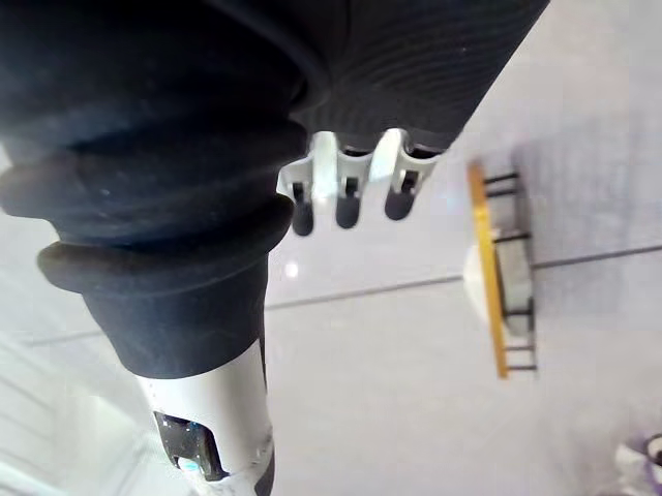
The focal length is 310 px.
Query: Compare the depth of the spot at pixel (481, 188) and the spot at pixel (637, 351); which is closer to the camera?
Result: The spot at pixel (481, 188)
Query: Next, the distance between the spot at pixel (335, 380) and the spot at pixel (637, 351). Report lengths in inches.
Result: 21.6 inches
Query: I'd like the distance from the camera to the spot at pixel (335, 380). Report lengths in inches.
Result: 28.5 inches
